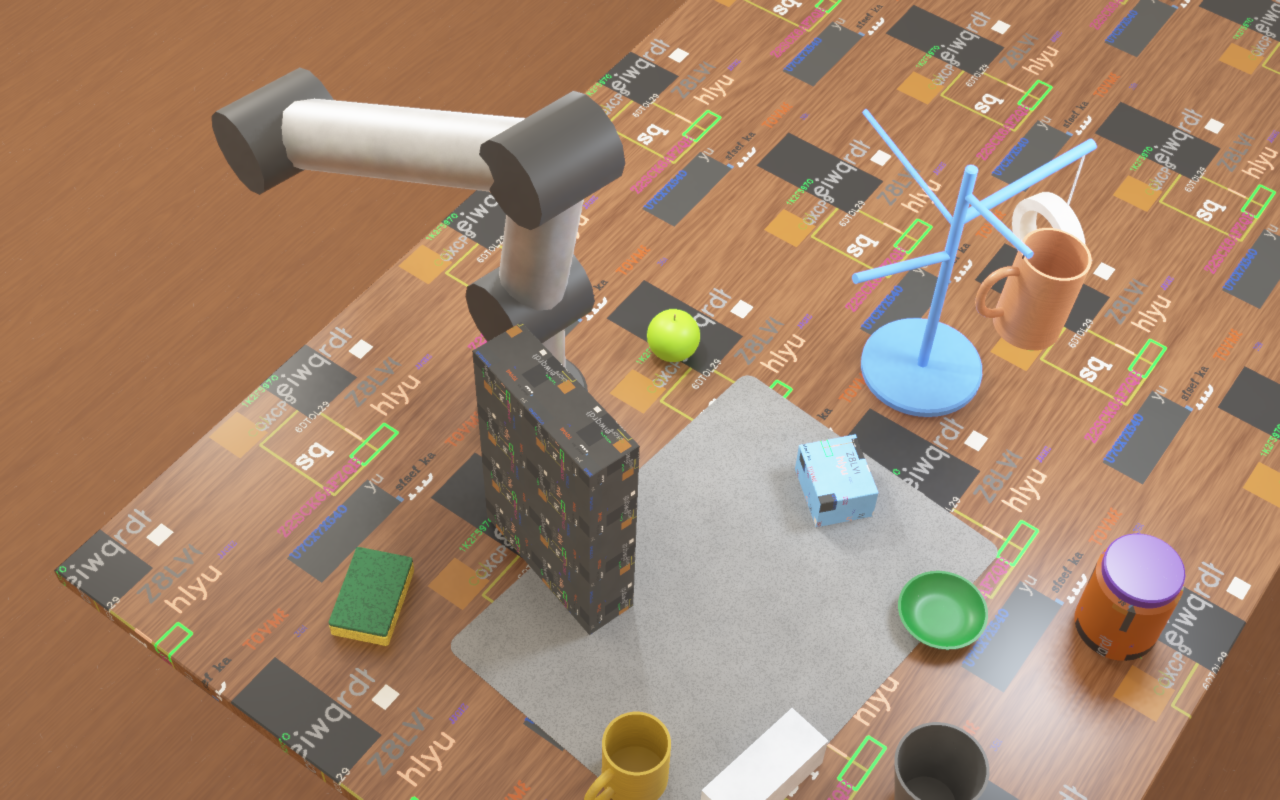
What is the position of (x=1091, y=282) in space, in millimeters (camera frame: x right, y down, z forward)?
(566, -147, 2108)

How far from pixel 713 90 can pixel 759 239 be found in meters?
0.28

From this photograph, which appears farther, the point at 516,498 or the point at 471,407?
the point at 471,407

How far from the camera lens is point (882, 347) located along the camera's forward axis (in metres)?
2.02

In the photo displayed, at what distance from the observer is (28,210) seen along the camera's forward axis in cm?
300.3

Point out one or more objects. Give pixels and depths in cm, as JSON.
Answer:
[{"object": "sponge", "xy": [371, 596], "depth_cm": 178.3}, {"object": "box", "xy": [558, 476], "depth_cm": 161.7}]

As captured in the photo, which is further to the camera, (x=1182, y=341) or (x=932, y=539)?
(x=1182, y=341)

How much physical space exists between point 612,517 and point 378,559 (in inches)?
12.37

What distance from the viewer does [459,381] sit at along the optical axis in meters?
1.99

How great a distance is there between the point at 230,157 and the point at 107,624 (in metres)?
1.02

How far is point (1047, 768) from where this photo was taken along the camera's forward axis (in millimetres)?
1711

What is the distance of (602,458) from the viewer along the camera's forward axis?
156.3cm

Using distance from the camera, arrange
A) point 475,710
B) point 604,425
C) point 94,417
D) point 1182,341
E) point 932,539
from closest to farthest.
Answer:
point 604,425, point 475,710, point 932,539, point 1182,341, point 94,417

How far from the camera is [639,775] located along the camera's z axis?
161.3cm

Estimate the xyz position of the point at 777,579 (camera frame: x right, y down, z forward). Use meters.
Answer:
(0.150, 0.196, 1.836)

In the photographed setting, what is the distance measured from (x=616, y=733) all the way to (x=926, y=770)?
315 mm

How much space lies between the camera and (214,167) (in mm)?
3078

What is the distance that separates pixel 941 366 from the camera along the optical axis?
2.00 metres
